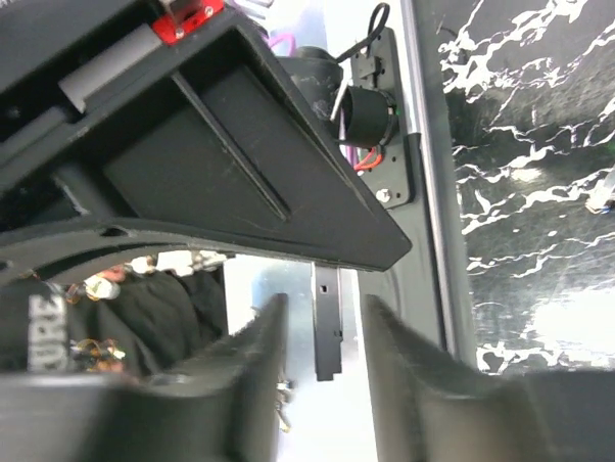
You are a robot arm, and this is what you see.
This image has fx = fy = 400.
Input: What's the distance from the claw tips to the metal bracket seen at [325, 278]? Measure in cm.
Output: About 2.7 cm.
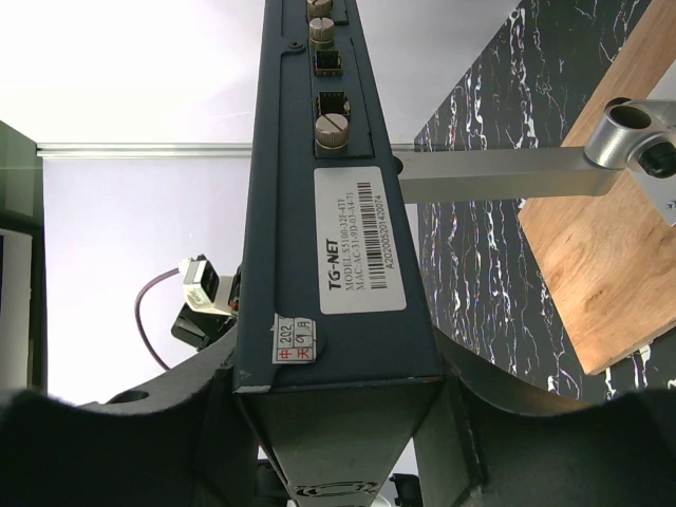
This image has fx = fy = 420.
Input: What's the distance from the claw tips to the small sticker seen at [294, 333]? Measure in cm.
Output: About 6.0 cm.
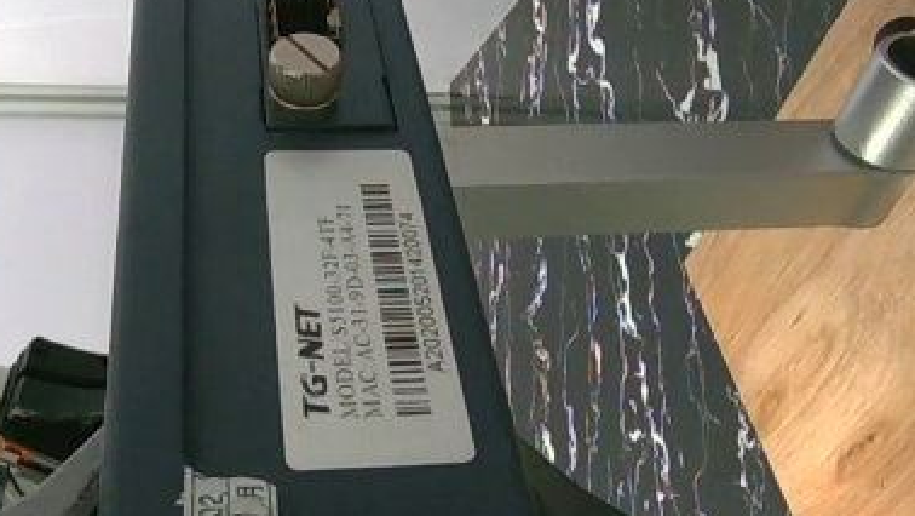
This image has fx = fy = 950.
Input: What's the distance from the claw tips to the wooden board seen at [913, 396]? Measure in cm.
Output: About 34.9 cm.
